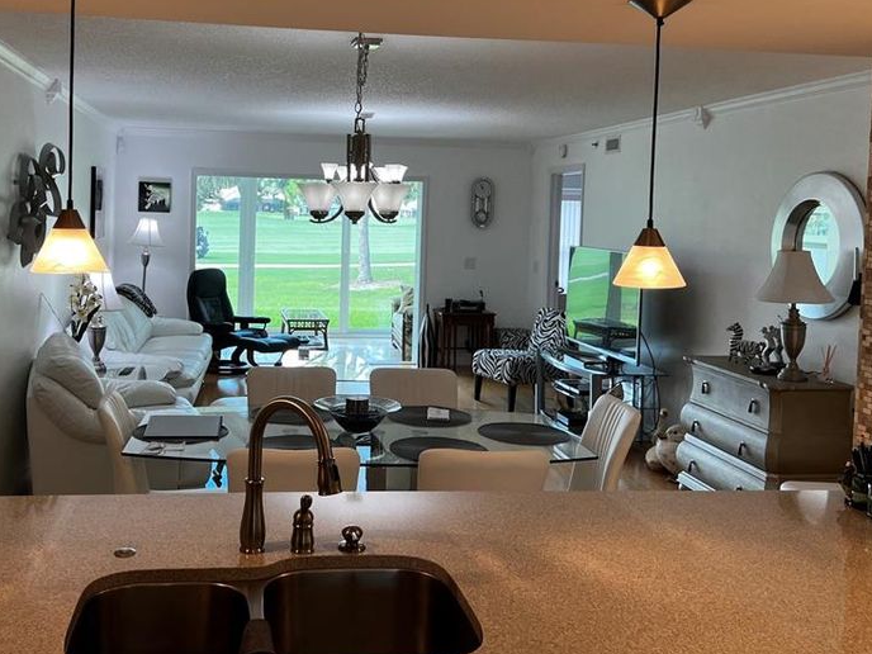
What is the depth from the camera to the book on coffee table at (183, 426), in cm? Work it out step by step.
Opposite edges: (140, 429), (226, 429)
True size across the view ≈ 36.2 cm
Size in pixels = 226 - 140 = 86 px
Focal length ≈ 860 px
Distance from the camera = focal length × true size / size in pixels = 860 × 36.2 / 86 = 362.0 cm
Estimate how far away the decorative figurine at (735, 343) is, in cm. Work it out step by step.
Opposite edges: (734, 322), (737, 359)
True size across the view ≈ 22.2 cm
Size in pixels = √((737 - 734)² + (359 - 322)²) = 37 px
Distance from the camera = focal length × true size / size in pixels = 860 × 22.2 / 37 = 516.0 cm
